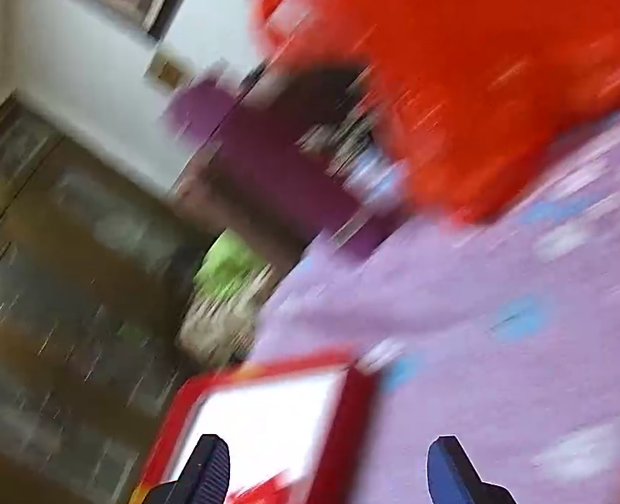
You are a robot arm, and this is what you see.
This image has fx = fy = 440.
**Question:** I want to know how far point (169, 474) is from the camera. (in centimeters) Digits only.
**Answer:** 40.5

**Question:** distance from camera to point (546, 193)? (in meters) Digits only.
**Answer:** 0.255

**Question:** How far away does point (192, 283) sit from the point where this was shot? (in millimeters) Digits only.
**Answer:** 3393

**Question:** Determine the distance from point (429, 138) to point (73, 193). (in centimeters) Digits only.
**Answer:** 334.3

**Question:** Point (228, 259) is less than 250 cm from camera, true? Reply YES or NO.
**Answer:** YES.

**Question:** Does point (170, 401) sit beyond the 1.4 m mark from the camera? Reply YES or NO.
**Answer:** YES.

